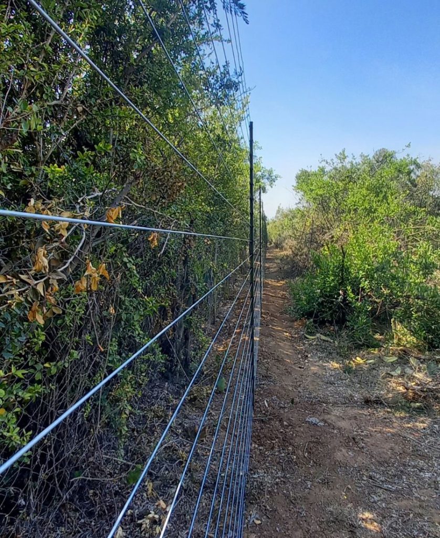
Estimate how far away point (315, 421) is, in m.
2.594
